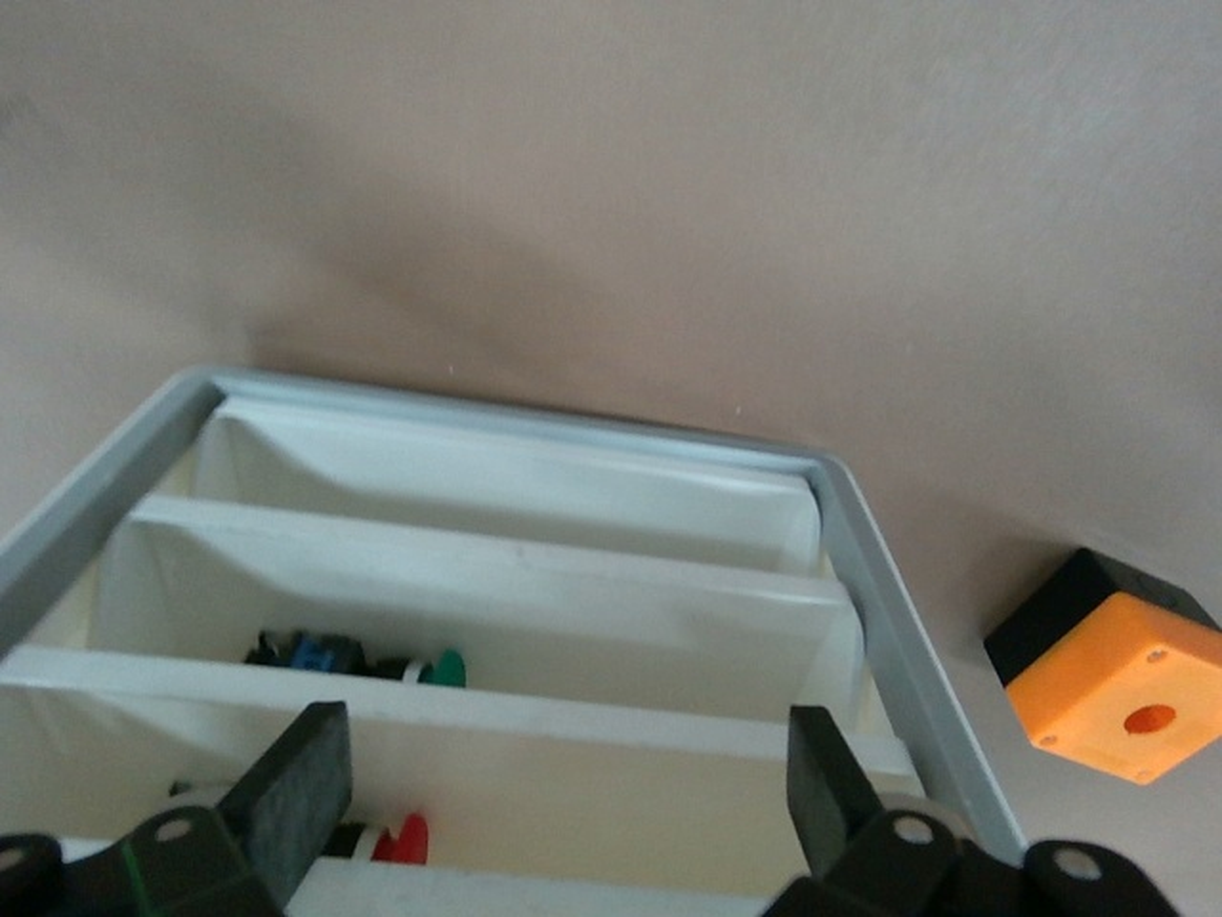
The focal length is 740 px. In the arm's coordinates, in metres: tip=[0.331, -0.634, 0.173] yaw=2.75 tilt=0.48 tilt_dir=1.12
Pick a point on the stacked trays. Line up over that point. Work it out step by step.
Stacked trays: pixel (497, 574)
Going straight down, the gripper lands at: (603, 382)
Error right in the image ≈ -0.034 m
Error up in the image ≈ -0.028 m
Image right, in the arm's axes = (cos(yaw), sin(yaw)) = (cos(2.75), sin(2.75)) = (-0.924, 0.382)
Image up, in the arm's axes = (-sin(yaw), cos(yaw)) = (-0.382, -0.924)
Move = error right × image right + error up × image up = -0.034 × (-0.924, 0.382) + (-0.028) × (-0.382, -0.924) = (0.042, 0.013) m
New position = tip + move = (0.331, -0.634) + (0.042, 0.013) = (0.373, -0.621) m
Length of the move = √(0.042² + 0.013²) = 0.044 m
Lined up already (within 0.02 m)? 0.044 ≥ 0.02, so no
